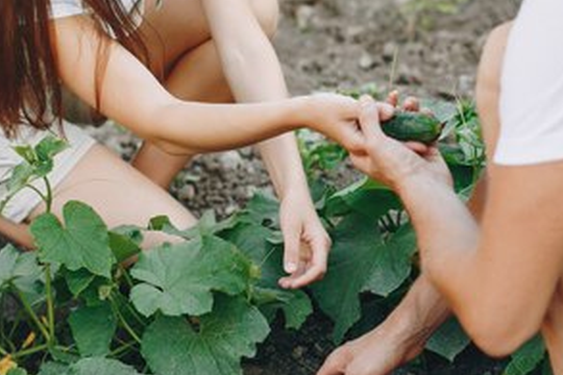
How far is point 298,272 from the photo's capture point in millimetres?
2994

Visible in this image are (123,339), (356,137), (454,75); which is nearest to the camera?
(356,137)

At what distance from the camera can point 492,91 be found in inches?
90.0

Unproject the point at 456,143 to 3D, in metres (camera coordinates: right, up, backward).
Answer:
(0.48, 0.12, -3.75)

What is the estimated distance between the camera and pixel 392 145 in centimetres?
257

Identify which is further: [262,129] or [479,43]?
[479,43]

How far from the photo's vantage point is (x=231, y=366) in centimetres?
294

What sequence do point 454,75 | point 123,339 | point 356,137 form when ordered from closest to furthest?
point 356,137 → point 123,339 → point 454,75

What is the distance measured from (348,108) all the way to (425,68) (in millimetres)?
2167

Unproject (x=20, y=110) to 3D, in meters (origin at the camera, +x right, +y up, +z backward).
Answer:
(-0.61, 0.18, -3.27)

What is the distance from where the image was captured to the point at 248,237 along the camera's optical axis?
3.18 metres

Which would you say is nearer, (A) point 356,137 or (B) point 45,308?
(A) point 356,137

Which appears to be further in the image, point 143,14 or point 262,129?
point 143,14

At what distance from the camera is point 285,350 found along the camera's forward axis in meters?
3.23

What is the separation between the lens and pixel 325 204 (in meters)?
3.18

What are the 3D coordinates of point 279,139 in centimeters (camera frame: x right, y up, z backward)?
(0, 11, -319)

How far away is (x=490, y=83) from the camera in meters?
2.29

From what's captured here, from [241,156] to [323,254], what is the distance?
133cm

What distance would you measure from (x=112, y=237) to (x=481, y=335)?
1.02 metres

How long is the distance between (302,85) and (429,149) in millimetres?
2014

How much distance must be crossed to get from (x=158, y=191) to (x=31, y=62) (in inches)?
19.2

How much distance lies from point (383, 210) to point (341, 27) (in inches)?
85.7

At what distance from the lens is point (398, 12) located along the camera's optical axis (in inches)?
206
